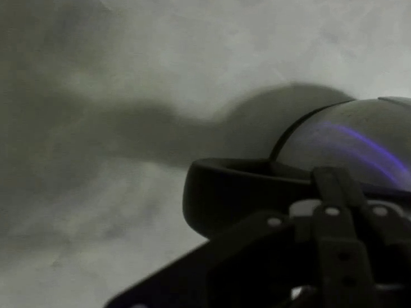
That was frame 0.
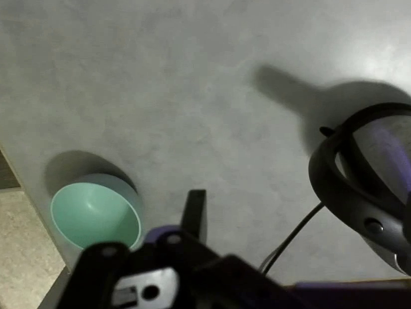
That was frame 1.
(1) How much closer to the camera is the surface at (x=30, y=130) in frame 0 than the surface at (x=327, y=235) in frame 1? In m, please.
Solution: 0.242m.
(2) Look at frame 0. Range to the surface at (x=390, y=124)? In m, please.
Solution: Approximately 0.242m.
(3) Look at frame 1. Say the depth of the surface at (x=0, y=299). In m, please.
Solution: Approximately 2.192m.
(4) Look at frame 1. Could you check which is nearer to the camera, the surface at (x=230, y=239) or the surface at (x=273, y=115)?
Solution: The surface at (x=273, y=115).
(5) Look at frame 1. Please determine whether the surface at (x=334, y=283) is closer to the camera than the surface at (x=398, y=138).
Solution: No.
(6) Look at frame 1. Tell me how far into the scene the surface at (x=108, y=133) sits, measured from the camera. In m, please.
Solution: Approximately 0.617m.
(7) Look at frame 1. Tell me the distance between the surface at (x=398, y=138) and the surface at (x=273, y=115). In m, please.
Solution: Approximately 0.183m.
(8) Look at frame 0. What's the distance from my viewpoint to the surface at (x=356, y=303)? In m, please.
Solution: Approximately 0.078m.
